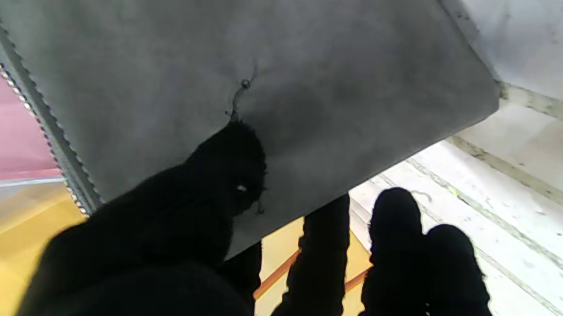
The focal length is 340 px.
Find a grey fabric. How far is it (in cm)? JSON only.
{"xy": [140, 36], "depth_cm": 12.1}
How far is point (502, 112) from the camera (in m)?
0.158
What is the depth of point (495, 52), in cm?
14.3
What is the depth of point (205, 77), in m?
0.125
